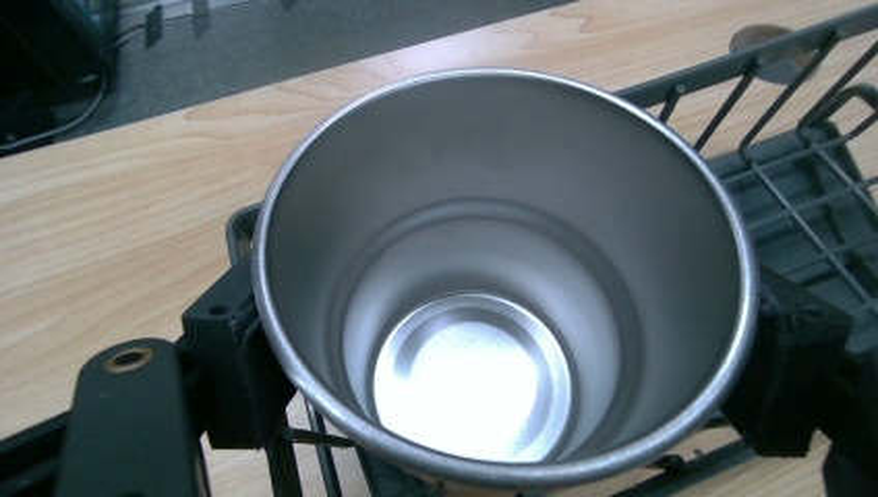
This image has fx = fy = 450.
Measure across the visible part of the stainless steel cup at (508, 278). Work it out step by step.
True size ≈ 7.0 cm
Edges: (255, 278), (754, 278)
Apparent size = 754 - 255 = 499 px
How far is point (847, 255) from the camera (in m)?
0.181
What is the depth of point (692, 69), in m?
0.125
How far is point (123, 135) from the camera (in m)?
0.261
